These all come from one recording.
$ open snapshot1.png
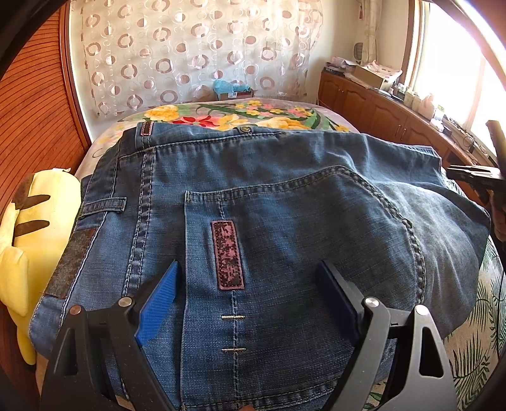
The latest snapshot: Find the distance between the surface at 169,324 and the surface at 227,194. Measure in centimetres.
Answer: 9.9 cm
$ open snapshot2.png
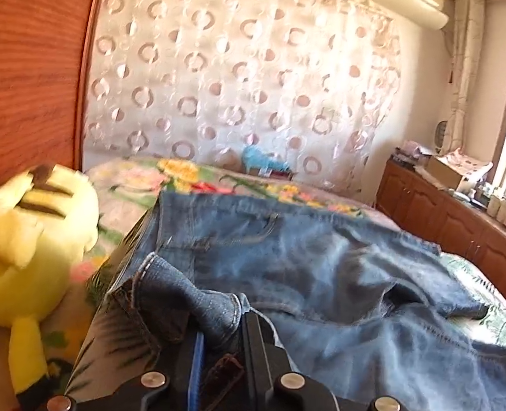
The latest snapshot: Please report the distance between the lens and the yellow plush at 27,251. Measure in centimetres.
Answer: 34.1 cm
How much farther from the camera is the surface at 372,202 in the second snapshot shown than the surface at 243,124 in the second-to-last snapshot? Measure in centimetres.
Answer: 150.5 cm
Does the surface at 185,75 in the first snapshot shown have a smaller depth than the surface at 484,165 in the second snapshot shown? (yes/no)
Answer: yes
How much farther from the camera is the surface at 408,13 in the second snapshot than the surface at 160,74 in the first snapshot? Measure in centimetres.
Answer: 54.6 cm
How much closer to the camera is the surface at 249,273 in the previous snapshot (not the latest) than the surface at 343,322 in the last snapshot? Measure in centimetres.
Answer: 14.8 cm
